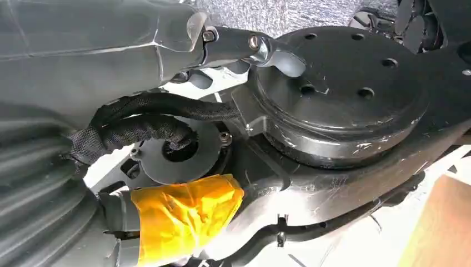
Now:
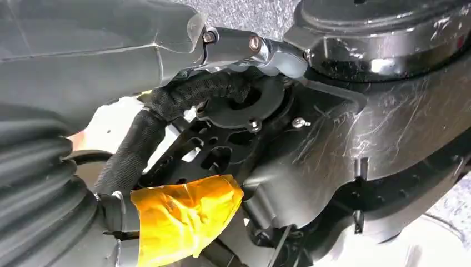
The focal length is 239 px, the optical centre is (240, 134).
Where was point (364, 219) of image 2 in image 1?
[286, 240]
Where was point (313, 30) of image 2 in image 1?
[258, 102]
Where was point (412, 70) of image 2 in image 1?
[336, 165]
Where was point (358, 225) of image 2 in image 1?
[281, 240]
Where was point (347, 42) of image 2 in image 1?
[283, 131]
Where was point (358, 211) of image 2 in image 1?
[282, 232]
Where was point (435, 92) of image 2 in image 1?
[351, 185]
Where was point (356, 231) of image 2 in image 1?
[278, 245]
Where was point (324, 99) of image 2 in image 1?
[256, 167]
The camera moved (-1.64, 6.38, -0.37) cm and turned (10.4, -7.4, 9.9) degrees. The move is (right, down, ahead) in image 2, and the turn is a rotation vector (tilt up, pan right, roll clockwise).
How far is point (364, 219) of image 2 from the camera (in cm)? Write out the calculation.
Match in image 1: (286, 240)
Lens distortion: small
With the camera's turn undone = (286, 240) rotated by (-10.4, 7.4, -9.9) degrees = (350, 289)
Parallax in y = 289 - 219 = 70 px
Pixels from centre = 289 - 134 = 155 px
Depth = (focal length * move down - pixels from centre * move ahead) / parallax = (239 * 6.38 - 155 * (-0.37)) / 70 = (1524.82 - (-57.35)) / 70 = 1582.17 / 70 = 22.6 cm
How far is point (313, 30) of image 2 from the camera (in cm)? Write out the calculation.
Match in image 1: (258, 102)
Lens distortion: small
With the camera's turn undone = (258, 102) rotated by (-10.4, 7.4, -9.9) degrees = (287, 140)
Parallax in y = 140 - 30 = 110 px
Pixels from centre = 140 - 134 = 6 px
Depth = (focal length * move down - pixels from centre * move ahead) / parallax = (239 * 6.38 - 6 * (-0.37)) / 110 = (1524.82 - (-2.22)) / 110 = 1527.04 / 110 = 13.9 cm
